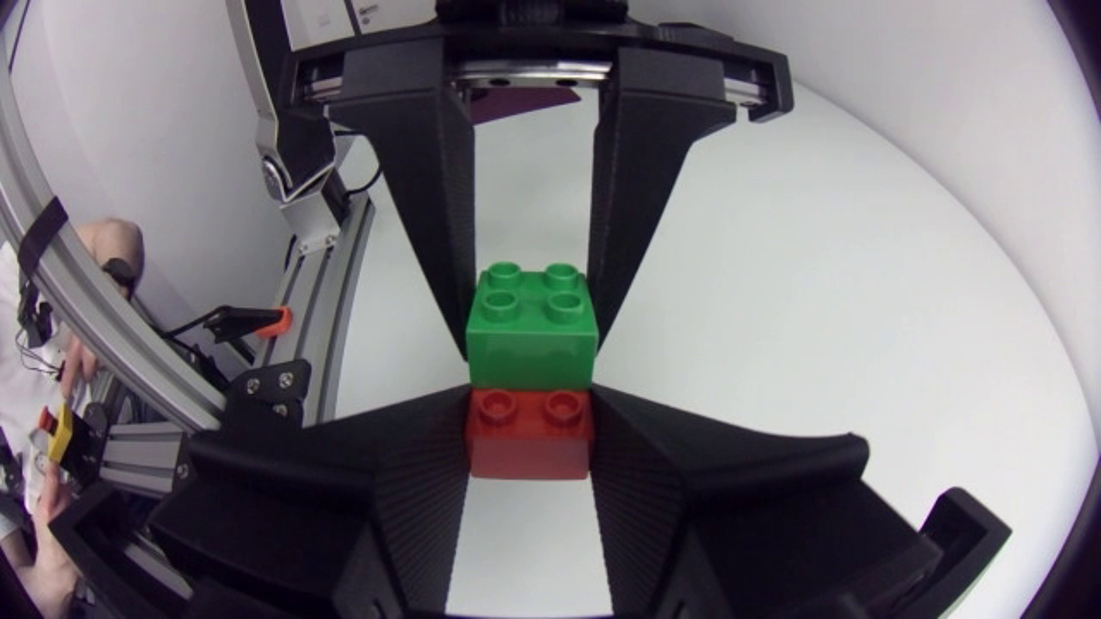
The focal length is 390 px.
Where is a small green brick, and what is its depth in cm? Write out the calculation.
Position in the image: (534, 318)
Edges: (468, 325), (596, 329)
Span in pixels = sqrt((596 - 468)**2 + (329 - 325)**2) = 128 px
Physical span ~ 3.2 cm
Depth = focal length * physical span / span in pixels = 390 * 3.2 / 128 = 9.8 cm
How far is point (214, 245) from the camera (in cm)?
97.8
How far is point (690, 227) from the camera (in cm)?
36.7
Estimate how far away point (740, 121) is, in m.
0.52
